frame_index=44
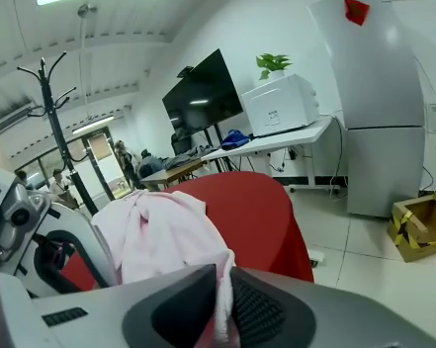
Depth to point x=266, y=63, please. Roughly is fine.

0.8 m.

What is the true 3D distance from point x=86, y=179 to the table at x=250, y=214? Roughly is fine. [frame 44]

5.6 m.

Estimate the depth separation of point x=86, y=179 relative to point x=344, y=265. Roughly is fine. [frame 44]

3.3 m.

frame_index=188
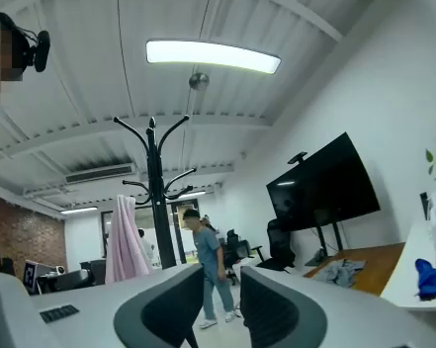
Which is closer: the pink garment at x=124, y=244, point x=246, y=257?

The pink garment at x=124, y=244.

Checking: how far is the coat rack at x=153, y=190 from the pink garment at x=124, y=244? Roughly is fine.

0.2 m.

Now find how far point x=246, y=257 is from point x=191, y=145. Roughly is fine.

2.7 m.

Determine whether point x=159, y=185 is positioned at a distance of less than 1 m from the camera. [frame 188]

Yes.

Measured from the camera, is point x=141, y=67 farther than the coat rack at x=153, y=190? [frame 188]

Yes.

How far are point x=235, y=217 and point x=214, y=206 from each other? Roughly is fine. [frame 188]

0.9 m.

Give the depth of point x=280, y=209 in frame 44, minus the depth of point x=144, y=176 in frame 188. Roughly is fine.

-3.0 m.

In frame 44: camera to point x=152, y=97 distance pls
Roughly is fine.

3.2 m.

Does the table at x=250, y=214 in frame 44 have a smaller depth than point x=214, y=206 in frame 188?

Yes.

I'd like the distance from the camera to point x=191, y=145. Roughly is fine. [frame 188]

2.9 m.

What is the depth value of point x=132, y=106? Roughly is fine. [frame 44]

4.2 m.

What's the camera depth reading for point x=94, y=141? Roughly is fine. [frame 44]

4.1 m.

